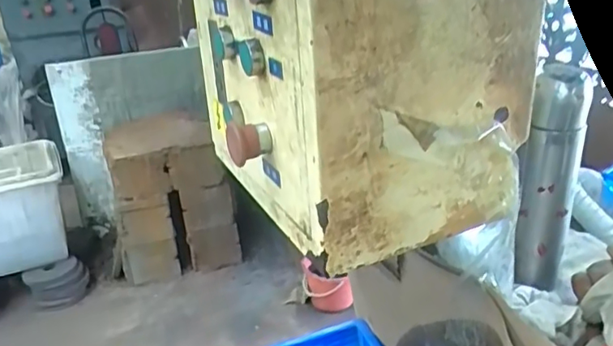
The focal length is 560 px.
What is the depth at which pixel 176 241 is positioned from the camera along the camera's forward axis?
2.226m

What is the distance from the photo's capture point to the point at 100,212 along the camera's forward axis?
7.918ft

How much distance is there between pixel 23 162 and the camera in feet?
7.424

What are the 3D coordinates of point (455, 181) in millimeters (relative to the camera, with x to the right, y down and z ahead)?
(124, 7, 462)

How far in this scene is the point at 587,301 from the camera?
530 mm

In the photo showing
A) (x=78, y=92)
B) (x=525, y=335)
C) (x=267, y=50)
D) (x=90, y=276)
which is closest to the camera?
(x=267, y=50)

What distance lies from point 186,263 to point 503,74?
200.4 cm

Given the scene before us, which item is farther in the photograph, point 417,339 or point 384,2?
point 417,339

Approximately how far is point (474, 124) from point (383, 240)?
0.390 feet

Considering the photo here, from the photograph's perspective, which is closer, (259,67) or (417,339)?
(259,67)

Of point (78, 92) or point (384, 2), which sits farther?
point (78, 92)

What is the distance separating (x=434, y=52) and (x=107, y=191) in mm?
2192

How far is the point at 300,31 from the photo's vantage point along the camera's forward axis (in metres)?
0.379

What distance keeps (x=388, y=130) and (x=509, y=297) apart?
0.226 metres

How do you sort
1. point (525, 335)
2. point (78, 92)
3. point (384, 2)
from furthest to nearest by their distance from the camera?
point (78, 92) > point (525, 335) > point (384, 2)

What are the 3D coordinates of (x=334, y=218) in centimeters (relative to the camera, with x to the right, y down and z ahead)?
(2.1, 3.5, 42.0)

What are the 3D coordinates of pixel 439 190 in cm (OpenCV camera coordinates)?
(10.9, 1.4, 45.7)

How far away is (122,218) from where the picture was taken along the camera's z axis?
2.129 m

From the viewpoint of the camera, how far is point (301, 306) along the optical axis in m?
2.114

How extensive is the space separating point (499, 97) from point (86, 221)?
2.273m

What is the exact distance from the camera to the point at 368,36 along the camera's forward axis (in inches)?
14.86

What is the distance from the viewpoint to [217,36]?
1.873ft

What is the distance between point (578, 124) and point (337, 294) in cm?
156.6
